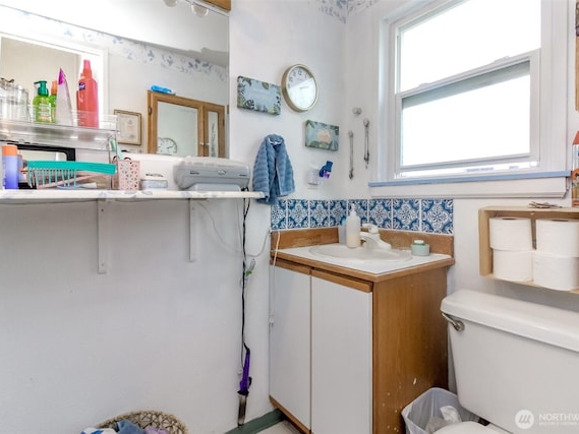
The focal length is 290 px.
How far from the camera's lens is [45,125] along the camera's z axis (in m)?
0.92

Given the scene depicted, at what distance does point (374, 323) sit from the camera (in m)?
1.02

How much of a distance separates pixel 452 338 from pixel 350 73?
1.57 metres

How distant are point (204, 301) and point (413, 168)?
4.22 feet

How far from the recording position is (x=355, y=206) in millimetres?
1834

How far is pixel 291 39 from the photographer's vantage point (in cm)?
162

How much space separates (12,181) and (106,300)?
0.53m

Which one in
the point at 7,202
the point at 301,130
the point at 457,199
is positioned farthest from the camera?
the point at 301,130

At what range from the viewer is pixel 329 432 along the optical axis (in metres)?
1.20

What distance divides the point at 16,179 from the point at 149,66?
2.19 feet

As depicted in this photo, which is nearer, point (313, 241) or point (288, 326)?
point (288, 326)

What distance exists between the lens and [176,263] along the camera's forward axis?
1274mm

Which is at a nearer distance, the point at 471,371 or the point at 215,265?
the point at 471,371

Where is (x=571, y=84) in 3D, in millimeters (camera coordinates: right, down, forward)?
(1001, -471, 1064)

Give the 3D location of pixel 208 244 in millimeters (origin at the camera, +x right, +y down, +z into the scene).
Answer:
(-382, 128, 1355)

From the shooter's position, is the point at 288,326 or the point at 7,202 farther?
the point at 288,326

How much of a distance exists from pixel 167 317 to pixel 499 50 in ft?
6.10

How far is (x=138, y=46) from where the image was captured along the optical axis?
117cm

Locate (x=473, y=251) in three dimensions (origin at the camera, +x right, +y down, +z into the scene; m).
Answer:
(0.80, 0.15, 1.28)

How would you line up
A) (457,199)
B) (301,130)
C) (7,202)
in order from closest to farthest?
(7,202) → (457,199) → (301,130)

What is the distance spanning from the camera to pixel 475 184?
128cm

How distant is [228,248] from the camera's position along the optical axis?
1.41 m

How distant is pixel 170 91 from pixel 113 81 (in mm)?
213
